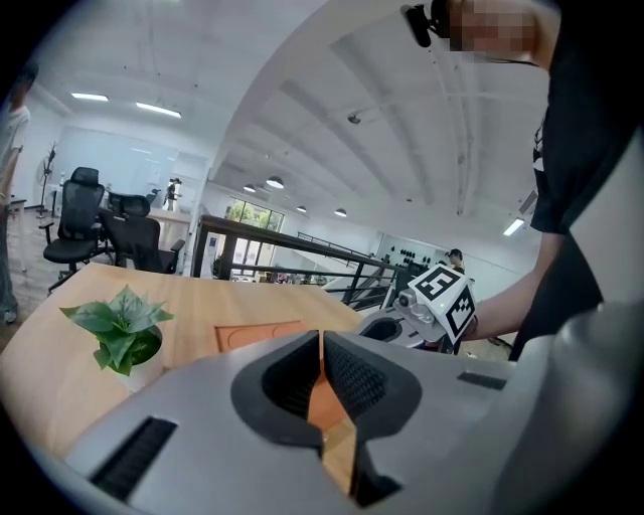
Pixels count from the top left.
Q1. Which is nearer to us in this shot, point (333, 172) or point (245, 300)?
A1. Point (245, 300) is nearer.

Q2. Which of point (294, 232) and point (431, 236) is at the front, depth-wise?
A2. That would be point (431, 236).

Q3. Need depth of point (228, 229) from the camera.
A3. 0.70 meters or so.

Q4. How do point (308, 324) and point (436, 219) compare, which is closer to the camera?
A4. It's point (308, 324).

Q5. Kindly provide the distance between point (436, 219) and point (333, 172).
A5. Approximately 4.05 meters.

